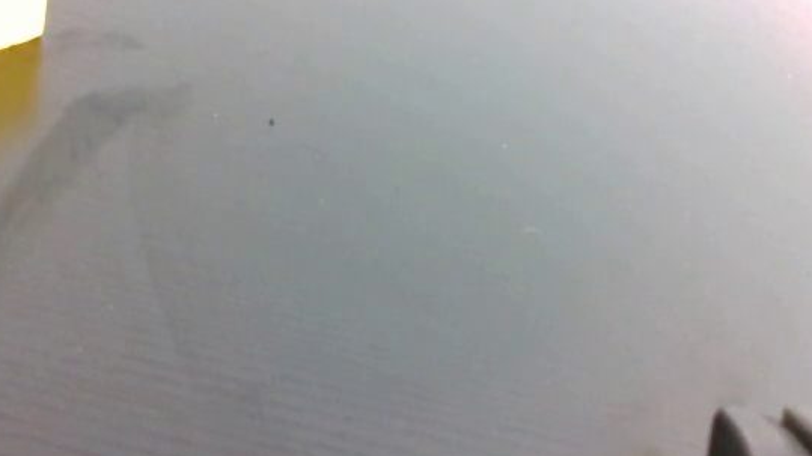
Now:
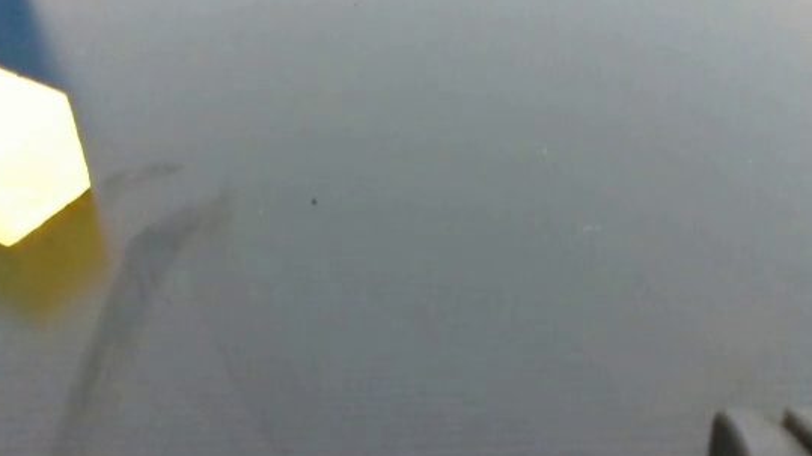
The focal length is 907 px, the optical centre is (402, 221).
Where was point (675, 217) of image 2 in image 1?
[611, 243]
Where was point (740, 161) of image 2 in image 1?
[679, 211]
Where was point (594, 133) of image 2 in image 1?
[553, 143]
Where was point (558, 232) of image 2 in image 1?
[500, 224]
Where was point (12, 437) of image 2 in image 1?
out of view
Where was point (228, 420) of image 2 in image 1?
[136, 307]
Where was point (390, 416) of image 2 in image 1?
[303, 348]
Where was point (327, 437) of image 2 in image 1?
[235, 351]
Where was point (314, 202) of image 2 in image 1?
[271, 122]
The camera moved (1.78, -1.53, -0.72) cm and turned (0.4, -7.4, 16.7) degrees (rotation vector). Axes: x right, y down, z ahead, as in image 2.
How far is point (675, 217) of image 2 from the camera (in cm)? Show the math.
In image 1: (611, 243)
Lens distortion: small
Corrected for the turn = (611, 243) rotated by (-0.4, 7.4, -16.7) degrees = (735, 169)
Disparity in x = 735 − 675 = 60 px
Pixels from centre = 735 − 402 = 333 px
Depth = (focal length × move right − pixels from centre × move ahead) / disparity = (907 × 1.78 − 333 × (-0.72)) / 60 = (1614.46 − (-239.76)) / 60 = 1854.22 / 60 = 30.9 cm
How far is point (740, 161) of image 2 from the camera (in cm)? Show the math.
In image 1: (679, 211)
Lens distortion: small
Corrected for the turn = (679, 211) rotated by (-0.4, 7.4, -16.7) degrees = (797, 116)
Disparity in x = 797 − 740 = 57 px
Pixels from centre = 797 − 402 = 395 px
Depth = (focal length × move right − pixels from centre × move ahead) / disparity = (907 × 1.78 − 395 × (-0.72)) / 57 = (1614.46 − (-284.4)) / 57 = 1898.86 / 57 = 33.3 cm
